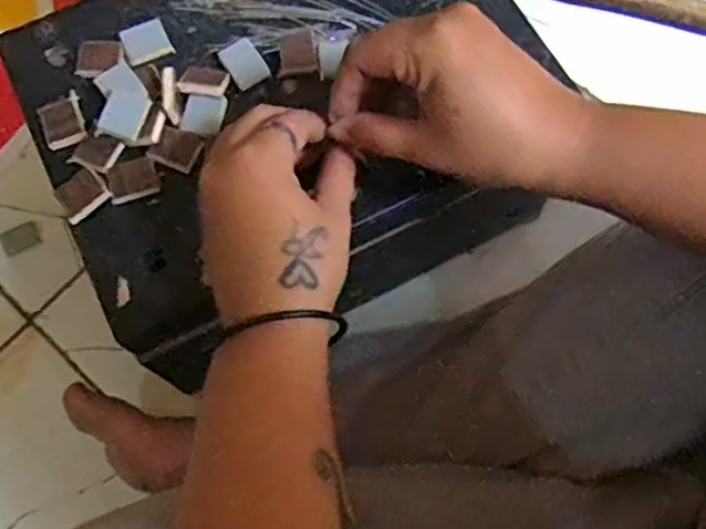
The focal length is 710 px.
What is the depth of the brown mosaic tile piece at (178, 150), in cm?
37.7
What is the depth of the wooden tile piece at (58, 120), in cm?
38.1
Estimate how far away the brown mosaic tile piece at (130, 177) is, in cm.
37.3
